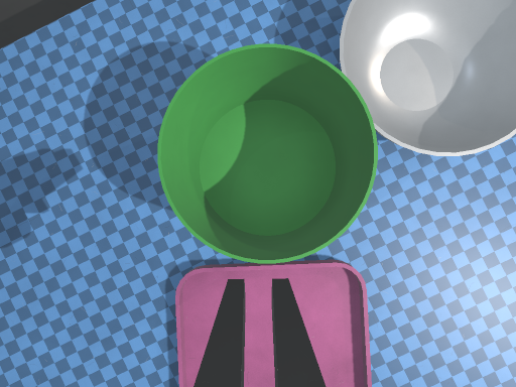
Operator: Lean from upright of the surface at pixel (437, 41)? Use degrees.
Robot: ~80°.
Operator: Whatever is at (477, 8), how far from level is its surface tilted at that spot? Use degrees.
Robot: ~55°.
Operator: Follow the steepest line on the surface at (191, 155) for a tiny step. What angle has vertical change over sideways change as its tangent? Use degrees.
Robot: ~86°.
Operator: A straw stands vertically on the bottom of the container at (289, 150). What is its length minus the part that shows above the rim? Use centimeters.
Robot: ~10 centimetres.
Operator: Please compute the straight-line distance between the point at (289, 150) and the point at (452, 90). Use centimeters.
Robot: ~16 centimetres.
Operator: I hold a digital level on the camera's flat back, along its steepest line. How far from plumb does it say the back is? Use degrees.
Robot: ~88°.
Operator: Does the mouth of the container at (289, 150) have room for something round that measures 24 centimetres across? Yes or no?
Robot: No.
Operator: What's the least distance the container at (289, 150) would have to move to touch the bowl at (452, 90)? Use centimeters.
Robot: ~1 centimetre.
